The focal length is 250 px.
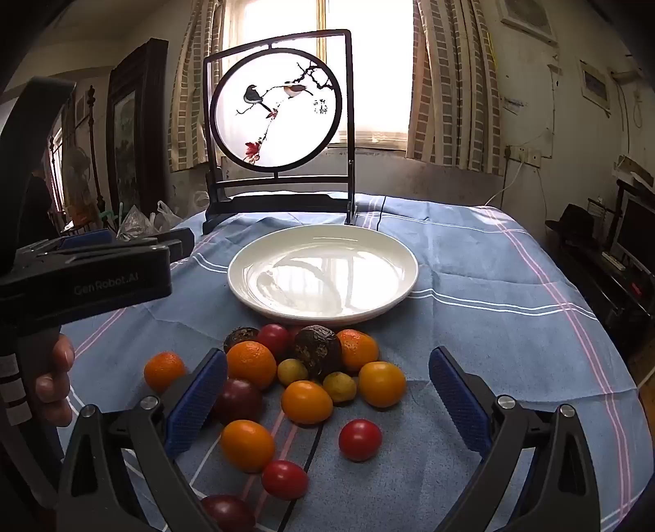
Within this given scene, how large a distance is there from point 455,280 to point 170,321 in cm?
40.1

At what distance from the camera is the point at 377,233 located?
1.350ft

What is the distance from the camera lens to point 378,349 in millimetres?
214

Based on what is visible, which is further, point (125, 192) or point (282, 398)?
point (125, 192)

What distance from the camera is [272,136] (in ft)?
1.569

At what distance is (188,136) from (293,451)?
54.94 inches

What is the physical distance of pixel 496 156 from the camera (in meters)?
0.773

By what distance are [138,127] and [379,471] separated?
1843 mm

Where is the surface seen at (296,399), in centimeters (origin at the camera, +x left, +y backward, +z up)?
(2.4, -16.8, -8.8)

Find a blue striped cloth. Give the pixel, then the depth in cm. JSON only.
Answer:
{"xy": [471, 287], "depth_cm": 33.0}

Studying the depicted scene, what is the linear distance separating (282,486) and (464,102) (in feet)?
3.835

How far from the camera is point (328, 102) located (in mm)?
434

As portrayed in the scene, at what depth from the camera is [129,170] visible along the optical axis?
3.873ft

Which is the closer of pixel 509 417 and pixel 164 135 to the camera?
pixel 509 417

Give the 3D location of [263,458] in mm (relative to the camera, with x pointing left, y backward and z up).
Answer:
(42, -128, -115)

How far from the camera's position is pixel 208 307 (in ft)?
0.981

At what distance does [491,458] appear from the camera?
0.040 meters

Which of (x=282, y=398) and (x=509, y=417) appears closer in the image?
(x=509, y=417)

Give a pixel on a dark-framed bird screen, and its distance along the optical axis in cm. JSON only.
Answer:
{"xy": [278, 111], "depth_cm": 44.7}
